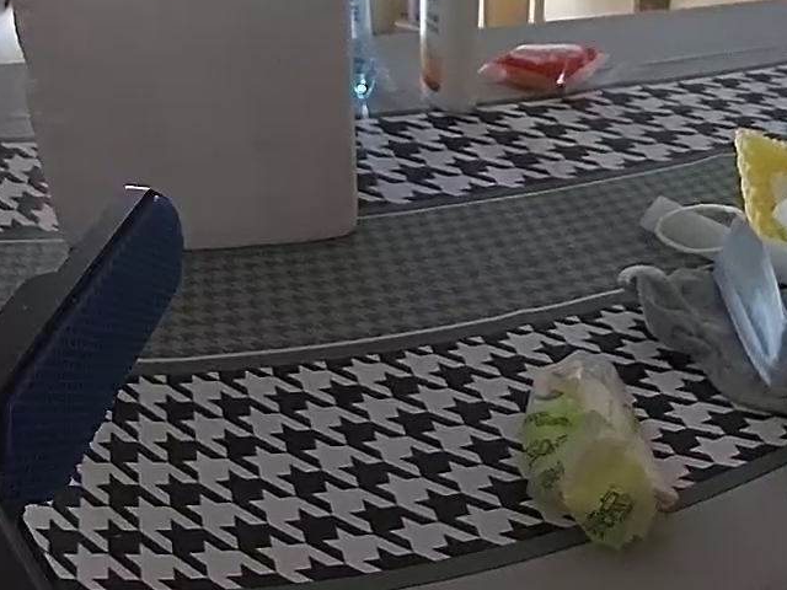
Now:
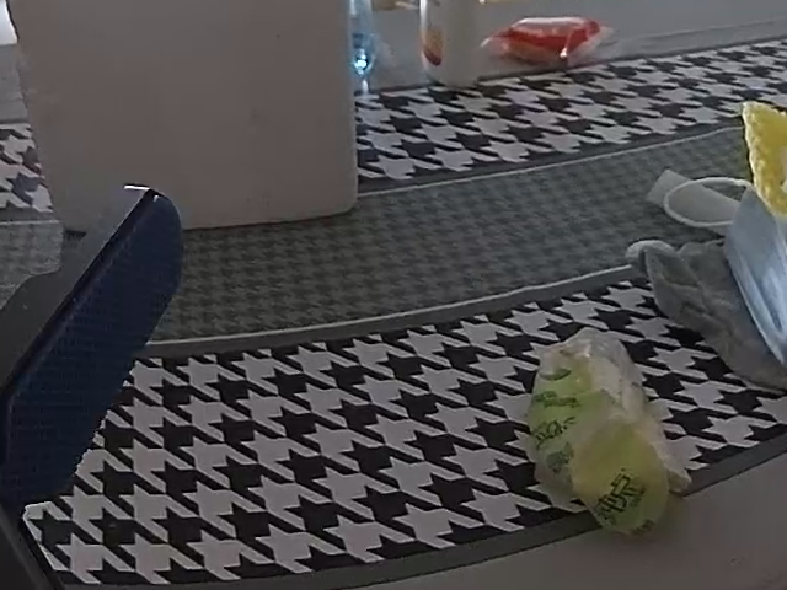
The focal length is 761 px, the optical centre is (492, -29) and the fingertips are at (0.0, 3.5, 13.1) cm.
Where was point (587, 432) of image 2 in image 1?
[578, 451]
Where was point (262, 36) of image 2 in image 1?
[266, 62]
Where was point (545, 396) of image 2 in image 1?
[538, 415]
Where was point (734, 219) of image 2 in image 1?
[724, 245]
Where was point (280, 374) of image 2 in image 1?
[281, 392]
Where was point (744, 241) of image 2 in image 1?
[734, 267]
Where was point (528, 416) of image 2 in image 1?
[521, 434]
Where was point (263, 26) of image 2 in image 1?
[267, 53]
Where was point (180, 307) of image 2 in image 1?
[183, 325]
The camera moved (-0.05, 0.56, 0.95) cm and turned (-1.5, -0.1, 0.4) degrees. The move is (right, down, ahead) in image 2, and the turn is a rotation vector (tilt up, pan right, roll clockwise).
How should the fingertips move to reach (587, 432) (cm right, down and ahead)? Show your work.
In image 1: (578, 451)
Lens distortion: too large to triangulate
Depth by eye ≈ 21.3 cm
Right of the camera ≈ 3.1 cm
Down from the camera ≈ 15.0 cm
From the fingertips = (right, down, depth) − fingertips = (3.1, 15.0, 21.3) − (0.0, 3.5, 13.1) = (3.1, 11.5, 8.2) cm
Between the fingers? no
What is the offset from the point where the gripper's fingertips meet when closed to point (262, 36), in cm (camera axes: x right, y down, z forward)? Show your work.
In image 1: (266, 62)
Lens distortion: small
Corrected for the turn = (266, 62) rotated by (1.5, 0.1, -0.4) degrees = (269, 43)
Shift in x = 269 − 262 = 7 px, too small to triangulate
Depth by eye ≈ 33.7 cm
Right of the camera ≈ -10.6 cm
Down from the camera ≈ 3.0 cm
From the fingertips = (right, down, depth) − fingertips = (-10.6, 3.0, 33.7) − (0.0, 3.5, 13.1) = (-10.6, -0.5, 20.6) cm
Between the fingers? no
